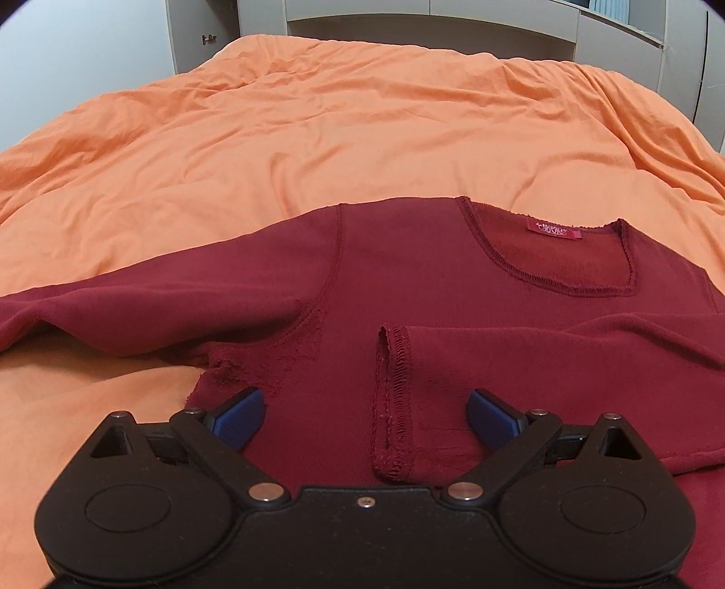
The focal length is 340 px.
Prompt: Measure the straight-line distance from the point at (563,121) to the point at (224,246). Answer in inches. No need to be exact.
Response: 26 inches

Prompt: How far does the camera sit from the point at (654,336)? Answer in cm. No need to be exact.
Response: 16 centimetres

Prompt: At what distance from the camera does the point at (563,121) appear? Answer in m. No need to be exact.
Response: 0.51 metres

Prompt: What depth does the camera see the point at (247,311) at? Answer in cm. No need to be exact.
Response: 18 centimetres

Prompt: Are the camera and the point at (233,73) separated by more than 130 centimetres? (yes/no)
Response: No

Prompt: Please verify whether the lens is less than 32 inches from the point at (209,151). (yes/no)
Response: Yes

